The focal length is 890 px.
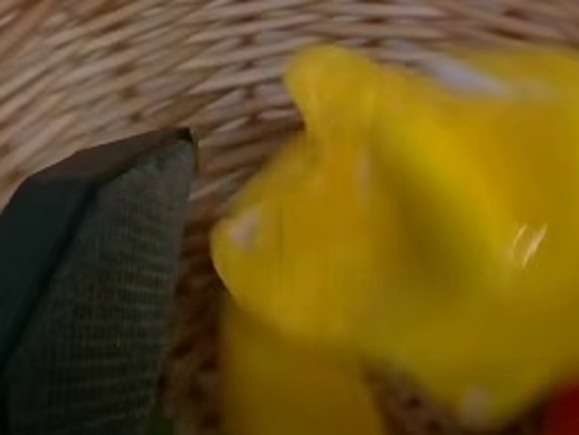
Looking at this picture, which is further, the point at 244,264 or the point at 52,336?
the point at 244,264

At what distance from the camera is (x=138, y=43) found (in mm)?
214

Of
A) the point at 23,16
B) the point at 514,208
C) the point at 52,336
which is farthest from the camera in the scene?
the point at 23,16

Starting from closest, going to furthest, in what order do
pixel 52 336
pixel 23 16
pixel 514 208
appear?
pixel 52 336 < pixel 514 208 < pixel 23 16

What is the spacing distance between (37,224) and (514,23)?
0.526 feet

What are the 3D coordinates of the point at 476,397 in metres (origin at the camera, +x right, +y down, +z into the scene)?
(0.034, 0.032, 0.162)

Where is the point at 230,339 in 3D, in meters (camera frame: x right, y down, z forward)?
(-0.012, 0.025, 0.194)

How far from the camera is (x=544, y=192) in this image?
5.65 inches

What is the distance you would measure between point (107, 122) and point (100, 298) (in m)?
0.145

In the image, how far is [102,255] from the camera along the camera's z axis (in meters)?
0.079

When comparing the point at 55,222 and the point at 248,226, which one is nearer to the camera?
the point at 55,222

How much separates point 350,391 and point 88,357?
0.113 m

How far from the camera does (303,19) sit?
0.224 metres

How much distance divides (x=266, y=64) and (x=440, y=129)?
8.8 centimetres

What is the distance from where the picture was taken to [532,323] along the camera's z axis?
0.479ft

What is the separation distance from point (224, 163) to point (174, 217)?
0.430 ft

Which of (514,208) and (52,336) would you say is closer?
(52,336)

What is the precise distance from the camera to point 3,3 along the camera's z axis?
0.190 meters

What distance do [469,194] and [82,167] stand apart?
0.247 feet

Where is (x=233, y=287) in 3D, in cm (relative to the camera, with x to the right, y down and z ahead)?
(-1.1, 1.4, 18.5)

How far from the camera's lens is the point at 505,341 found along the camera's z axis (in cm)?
14.9

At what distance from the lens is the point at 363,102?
15.6 centimetres

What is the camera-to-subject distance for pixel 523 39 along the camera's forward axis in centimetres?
21.0
